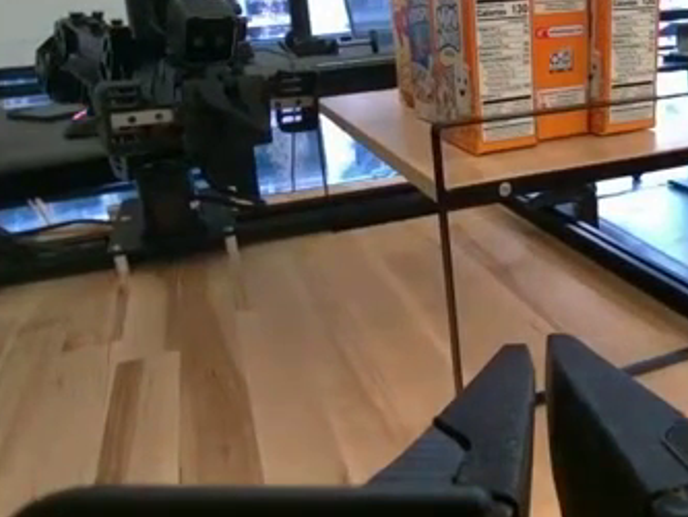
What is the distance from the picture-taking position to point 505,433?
6.8 cm

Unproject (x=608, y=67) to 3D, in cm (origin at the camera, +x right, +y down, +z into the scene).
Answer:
(17.5, -12.7, 41.8)

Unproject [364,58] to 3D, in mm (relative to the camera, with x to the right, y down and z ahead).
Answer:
(39, -349, 1179)

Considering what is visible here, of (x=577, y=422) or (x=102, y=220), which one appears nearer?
(x=577, y=422)

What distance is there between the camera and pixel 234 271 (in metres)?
0.692

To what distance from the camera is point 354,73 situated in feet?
3.850

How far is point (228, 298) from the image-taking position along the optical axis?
2.075ft

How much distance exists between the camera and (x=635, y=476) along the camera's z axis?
0.190ft

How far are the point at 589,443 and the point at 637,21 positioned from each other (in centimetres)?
41.5

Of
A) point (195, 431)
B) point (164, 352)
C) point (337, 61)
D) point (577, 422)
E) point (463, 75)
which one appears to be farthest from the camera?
point (337, 61)

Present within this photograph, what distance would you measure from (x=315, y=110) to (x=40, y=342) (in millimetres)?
297

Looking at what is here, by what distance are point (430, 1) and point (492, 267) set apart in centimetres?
27.1

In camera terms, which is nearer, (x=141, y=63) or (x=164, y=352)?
(x=164, y=352)

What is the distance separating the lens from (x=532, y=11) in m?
0.404

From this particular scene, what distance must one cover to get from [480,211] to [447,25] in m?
0.383

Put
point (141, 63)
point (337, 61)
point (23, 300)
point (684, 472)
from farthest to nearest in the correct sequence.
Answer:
point (337, 61), point (23, 300), point (141, 63), point (684, 472)

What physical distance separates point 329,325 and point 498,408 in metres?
0.478

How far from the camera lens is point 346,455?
0.395 m

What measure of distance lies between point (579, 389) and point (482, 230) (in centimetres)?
64.7

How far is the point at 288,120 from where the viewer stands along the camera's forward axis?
0.629m

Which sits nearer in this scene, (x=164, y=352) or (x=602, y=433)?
(x=602, y=433)

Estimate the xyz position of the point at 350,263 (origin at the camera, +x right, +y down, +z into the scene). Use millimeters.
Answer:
(9, 5, 671)

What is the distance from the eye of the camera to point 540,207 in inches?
28.33
